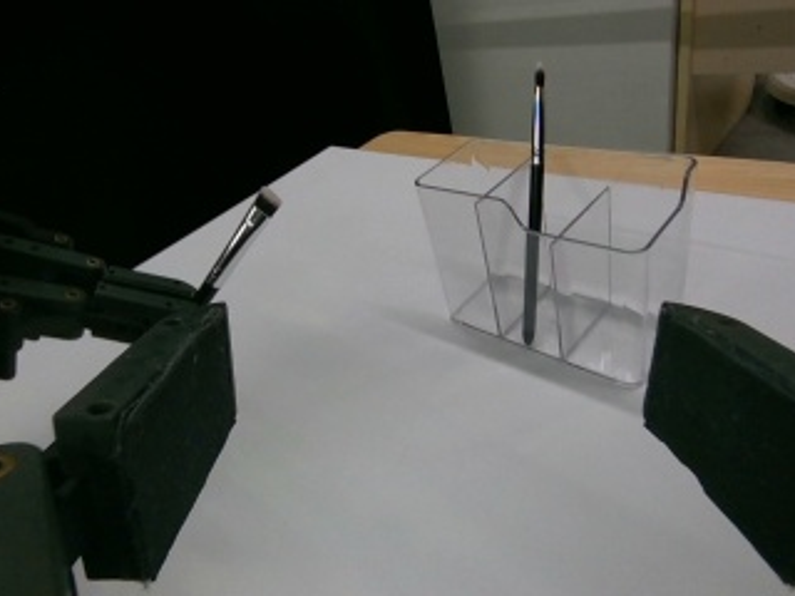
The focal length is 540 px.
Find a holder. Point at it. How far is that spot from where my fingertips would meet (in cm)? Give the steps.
Where the fingertips would meet: at (433, 329), depth ≈ 11.2 cm
Holder: at (617, 209), depth ≈ 28.6 cm
Forward = object depth - fingertip depth = 28.6 - 11.2 = 17.4 cm
Right of the fingertips ≈ 11.1 cm
Down from the fingertips ≈ -5.3 cm
Straight-line distance = sqrt(forward^2 + right^2 + down^2) = sqrt(17.4^2 + 11.1^2 + (-5.3)^2) = 21.3 cm
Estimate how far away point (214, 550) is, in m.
0.26
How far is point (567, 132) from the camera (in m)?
1.58
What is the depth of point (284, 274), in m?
0.46
